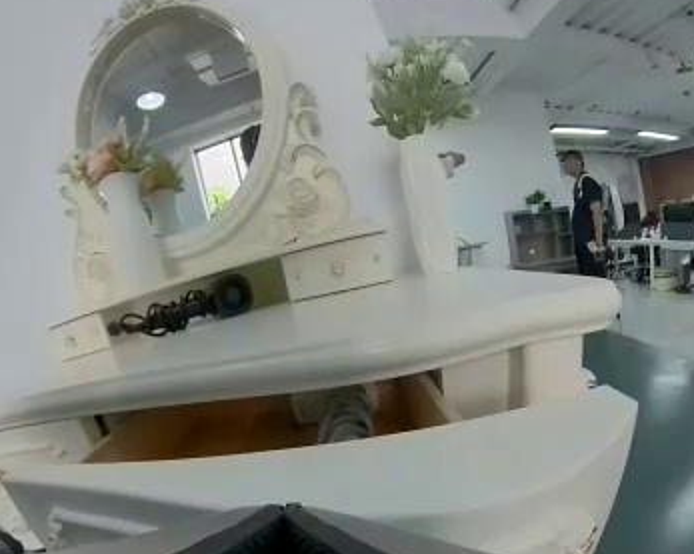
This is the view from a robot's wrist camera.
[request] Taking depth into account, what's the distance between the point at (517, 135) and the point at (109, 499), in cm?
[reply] 444.7 cm
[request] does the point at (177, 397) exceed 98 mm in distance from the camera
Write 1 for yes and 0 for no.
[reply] 1
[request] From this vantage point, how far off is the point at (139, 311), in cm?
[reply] 46.6 cm
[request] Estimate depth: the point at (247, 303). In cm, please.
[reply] 48.4 cm
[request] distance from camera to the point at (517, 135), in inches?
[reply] 137.9 in
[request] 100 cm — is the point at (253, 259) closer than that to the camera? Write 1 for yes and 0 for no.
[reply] 1
